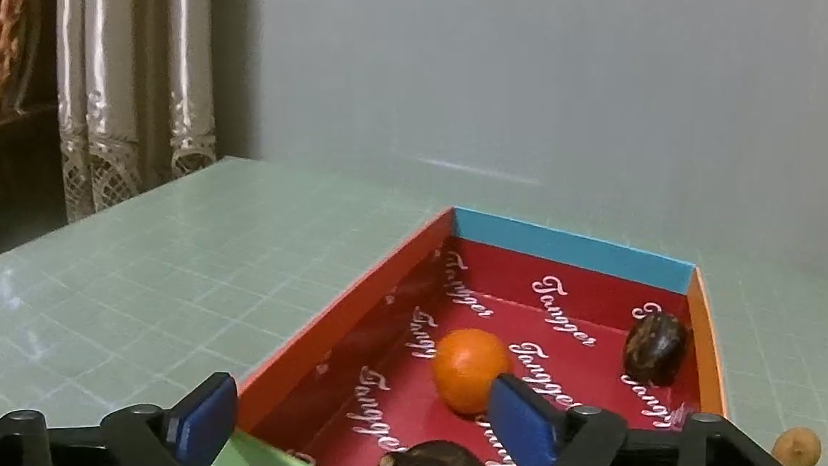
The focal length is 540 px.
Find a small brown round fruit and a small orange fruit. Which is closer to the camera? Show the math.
Small brown round fruit: at (798, 447), depth ≈ 18.8 cm
Small orange fruit: at (472, 358), depth ≈ 24.8 cm
Depths: 18.8 < 24.8
Answer: small brown round fruit
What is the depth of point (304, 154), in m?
0.679
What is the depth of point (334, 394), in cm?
24.2
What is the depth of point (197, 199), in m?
0.507
